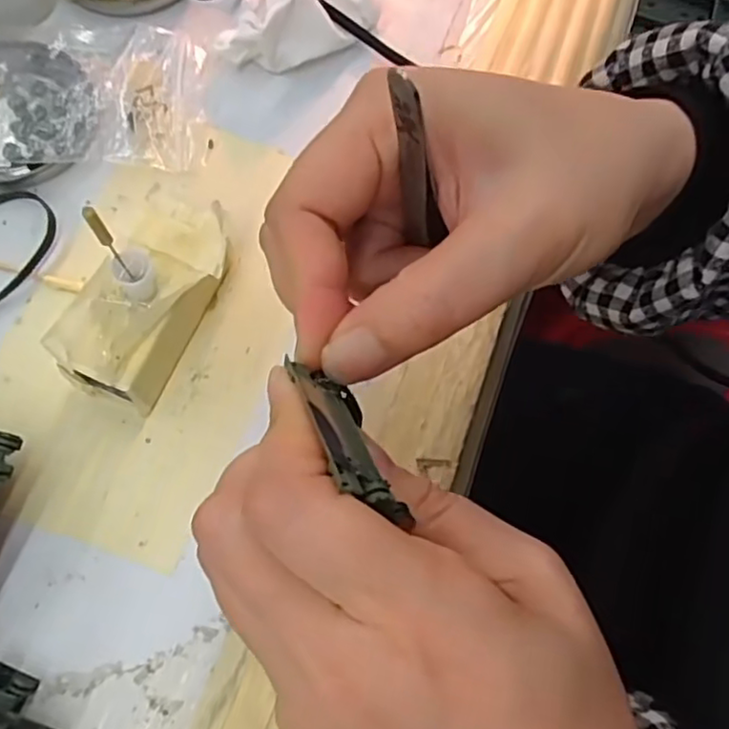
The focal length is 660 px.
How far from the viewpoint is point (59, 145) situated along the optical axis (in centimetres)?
29.9

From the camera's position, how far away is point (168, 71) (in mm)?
317

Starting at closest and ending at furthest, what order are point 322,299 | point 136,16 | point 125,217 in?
point 322,299
point 125,217
point 136,16

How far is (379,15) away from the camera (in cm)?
33.8

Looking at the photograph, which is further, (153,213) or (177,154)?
(177,154)

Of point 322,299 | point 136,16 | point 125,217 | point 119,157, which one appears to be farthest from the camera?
point 136,16

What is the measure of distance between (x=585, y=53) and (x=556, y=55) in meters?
0.016

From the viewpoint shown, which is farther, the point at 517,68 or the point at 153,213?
the point at 517,68

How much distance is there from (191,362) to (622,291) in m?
0.170

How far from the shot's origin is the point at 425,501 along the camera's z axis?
166 millimetres

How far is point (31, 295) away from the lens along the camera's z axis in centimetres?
28.1

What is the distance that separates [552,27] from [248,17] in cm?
15.5

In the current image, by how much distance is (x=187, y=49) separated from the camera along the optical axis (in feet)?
1.066

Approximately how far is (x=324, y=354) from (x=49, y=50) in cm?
25.5

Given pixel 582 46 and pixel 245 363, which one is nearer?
pixel 245 363

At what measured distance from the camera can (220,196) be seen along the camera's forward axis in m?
0.302

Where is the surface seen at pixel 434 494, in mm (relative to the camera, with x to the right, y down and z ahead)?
(18, 33, 168)

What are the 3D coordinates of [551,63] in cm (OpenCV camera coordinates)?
(9.4, -15.1, 33.2)

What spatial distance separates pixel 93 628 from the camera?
0.238 metres

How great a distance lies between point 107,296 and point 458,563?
6.78 inches

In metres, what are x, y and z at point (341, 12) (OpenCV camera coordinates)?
(-0.012, -0.178, 0.334)

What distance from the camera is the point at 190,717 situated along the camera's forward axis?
0.230 m

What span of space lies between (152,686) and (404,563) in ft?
0.499
